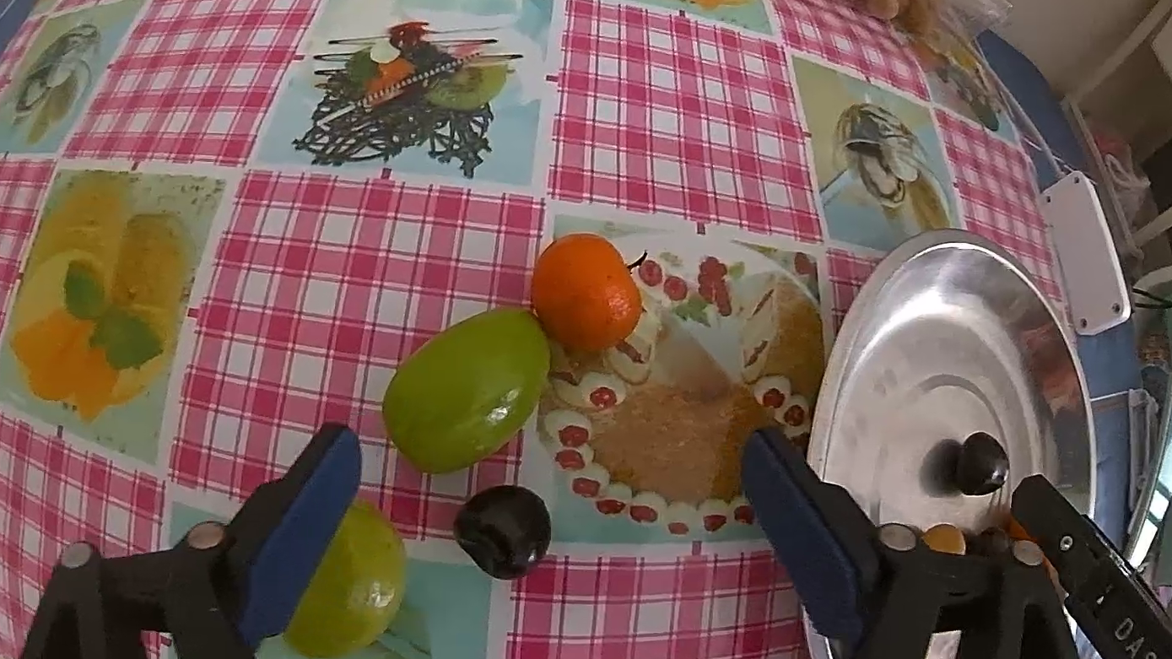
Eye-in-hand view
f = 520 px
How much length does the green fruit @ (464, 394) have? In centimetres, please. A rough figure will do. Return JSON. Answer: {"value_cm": 5}
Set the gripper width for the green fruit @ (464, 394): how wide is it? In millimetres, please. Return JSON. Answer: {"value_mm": 34}
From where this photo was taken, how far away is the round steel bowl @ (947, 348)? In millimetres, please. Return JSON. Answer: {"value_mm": 192}
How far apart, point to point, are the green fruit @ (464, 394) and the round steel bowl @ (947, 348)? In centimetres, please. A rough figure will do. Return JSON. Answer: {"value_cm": 22}
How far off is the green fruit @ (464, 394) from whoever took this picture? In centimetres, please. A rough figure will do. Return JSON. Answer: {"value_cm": 13}
